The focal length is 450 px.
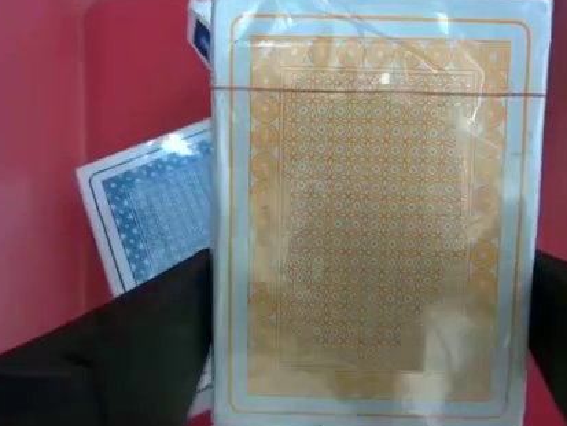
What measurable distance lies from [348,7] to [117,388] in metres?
0.08

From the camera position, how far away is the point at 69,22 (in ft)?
0.67

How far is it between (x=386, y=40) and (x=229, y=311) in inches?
2.46

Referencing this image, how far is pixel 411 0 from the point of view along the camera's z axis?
0.271 feet

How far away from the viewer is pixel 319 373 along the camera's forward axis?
93 millimetres

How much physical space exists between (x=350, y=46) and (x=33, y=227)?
4.47 inches

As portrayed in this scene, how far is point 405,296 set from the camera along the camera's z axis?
9.0 centimetres

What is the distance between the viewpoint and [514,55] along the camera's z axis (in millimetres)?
81

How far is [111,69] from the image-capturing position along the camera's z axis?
20.5 centimetres

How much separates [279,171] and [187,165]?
3.11 inches

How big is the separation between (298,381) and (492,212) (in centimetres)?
5.2

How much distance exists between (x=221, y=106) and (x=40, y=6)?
13.7cm

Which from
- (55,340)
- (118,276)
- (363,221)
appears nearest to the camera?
(55,340)

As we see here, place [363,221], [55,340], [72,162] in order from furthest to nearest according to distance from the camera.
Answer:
1. [72,162]
2. [363,221]
3. [55,340]

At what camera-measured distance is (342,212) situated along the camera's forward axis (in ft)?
0.29

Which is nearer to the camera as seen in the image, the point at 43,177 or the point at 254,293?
the point at 254,293

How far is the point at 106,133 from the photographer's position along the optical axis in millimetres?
192

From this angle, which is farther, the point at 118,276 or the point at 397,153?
the point at 118,276

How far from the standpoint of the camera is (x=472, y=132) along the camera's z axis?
0.08 m

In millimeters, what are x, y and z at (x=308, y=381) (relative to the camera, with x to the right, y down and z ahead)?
(5, 35, 93)

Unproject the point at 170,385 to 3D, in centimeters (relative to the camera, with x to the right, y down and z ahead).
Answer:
(-2.0, 3.1, 8.3)

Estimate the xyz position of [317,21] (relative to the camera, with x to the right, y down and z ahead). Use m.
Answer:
(0.007, -0.037, 0.085)

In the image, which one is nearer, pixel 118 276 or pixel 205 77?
pixel 118 276
